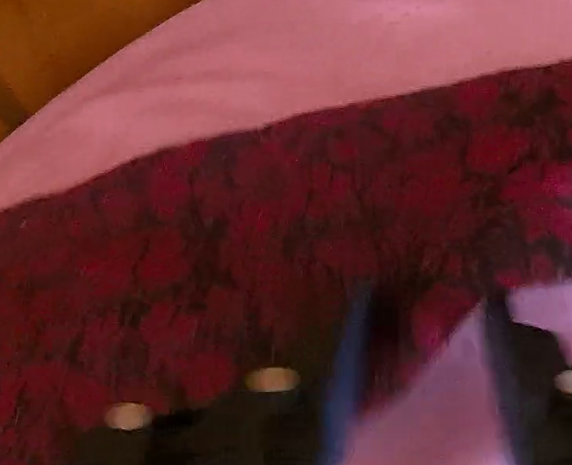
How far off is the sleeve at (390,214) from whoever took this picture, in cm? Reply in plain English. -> From where the picture was taken, the sleeve at (390,214) is about 17.4 centimeters away.
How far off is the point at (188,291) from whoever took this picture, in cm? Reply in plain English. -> From where the picture was taken, the point at (188,291) is about 19.6 centimeters away.
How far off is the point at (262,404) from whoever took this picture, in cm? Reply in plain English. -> From where the picture was taken, the point at (262,404) is about 8.5 centimeters away.
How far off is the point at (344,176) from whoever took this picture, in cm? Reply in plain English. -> From where the picture was taken, the point at (344,176) is about 19.2 centimeters away.
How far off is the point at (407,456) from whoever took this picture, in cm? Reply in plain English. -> From where the picture was taken, the point at (407,456) is about 13.6 centimeters away.
